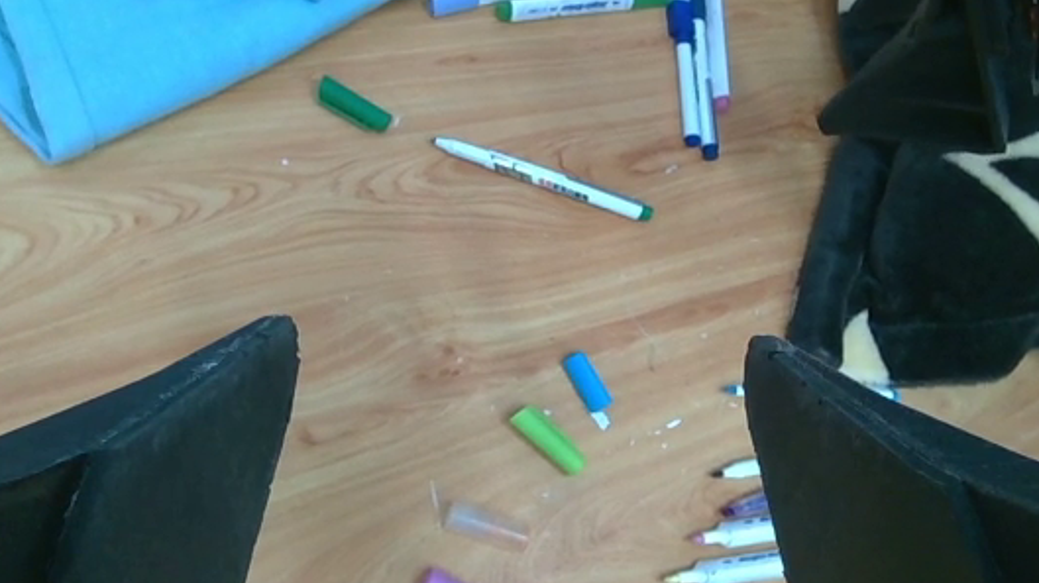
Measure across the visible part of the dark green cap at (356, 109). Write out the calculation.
True span ≈ 4.3 cm
Edges: (318, 86), (388, 129)
Apparent span = √((388 - 318)² + (129 - 86)²) = 82 px
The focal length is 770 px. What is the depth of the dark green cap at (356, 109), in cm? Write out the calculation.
Depth = focal length × true span / apparent span = 770 × 4.3 / 82 = 40.4 cm
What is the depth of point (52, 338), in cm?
33.1
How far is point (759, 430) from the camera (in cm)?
13.7
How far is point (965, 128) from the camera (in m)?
0.319
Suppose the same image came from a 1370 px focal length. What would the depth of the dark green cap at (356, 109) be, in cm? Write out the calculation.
Depth = focal length × true span / apparent span = 1370 × 4.3 / 82 = 71.8 cm
